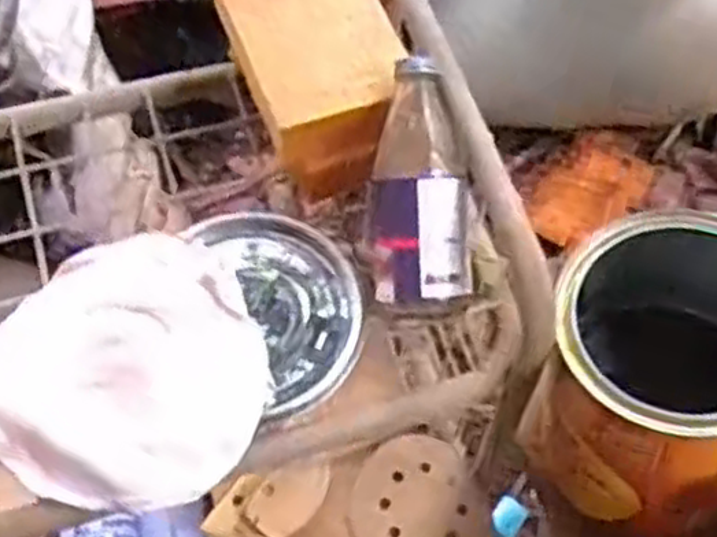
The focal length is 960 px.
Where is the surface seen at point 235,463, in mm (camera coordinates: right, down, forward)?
(-76, 121, 597)

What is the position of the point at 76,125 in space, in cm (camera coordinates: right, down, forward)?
(-21.5, -10.9, 75.0)

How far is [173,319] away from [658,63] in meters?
1.45

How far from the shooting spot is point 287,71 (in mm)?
669

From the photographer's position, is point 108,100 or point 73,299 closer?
point 73,299

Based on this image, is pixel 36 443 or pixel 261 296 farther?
pixel 261 296

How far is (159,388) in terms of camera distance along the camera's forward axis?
608mm

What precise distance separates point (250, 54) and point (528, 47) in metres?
1.28

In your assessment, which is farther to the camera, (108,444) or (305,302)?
(305,302)

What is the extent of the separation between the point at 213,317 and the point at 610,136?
1.44 metres

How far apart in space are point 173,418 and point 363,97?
247 mm

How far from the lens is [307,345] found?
0.64 m

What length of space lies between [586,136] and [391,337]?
54.85 inches

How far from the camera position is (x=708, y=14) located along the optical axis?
5.768ft

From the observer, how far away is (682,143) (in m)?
1.89

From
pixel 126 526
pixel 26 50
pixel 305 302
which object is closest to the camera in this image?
pixel 305 302

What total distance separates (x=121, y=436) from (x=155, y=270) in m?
0.12

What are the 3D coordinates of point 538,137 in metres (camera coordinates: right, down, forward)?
(0.365, -0.265, 1.924)

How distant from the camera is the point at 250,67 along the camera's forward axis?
702mm

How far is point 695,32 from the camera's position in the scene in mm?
1783

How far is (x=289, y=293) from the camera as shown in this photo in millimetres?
661

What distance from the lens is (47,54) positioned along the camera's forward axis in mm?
1649

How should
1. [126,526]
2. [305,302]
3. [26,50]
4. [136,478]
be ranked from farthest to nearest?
[26,50], [126,526], [305,302], [136,478]
